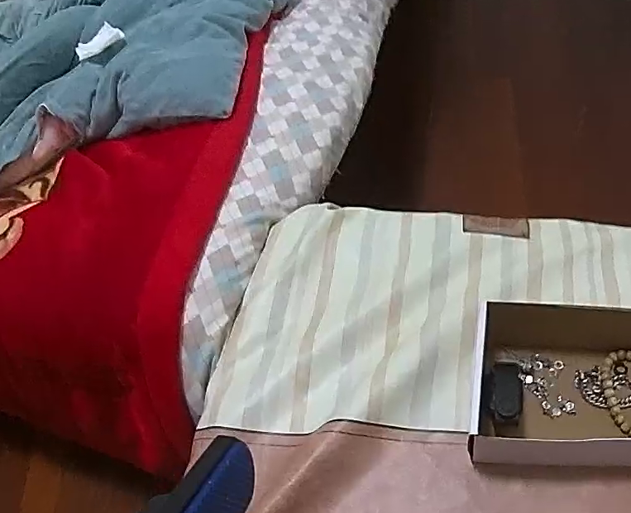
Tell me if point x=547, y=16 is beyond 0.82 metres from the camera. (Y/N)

Y

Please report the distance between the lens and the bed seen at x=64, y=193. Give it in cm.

It's 68.9 centimetres away.

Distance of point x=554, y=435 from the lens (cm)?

Maybe 37.7 centimetres.

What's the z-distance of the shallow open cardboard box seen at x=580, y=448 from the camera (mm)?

I'd say 319 millimetres.

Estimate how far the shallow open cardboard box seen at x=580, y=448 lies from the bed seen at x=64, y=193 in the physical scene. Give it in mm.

724 millimetres

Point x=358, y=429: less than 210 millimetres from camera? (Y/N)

N

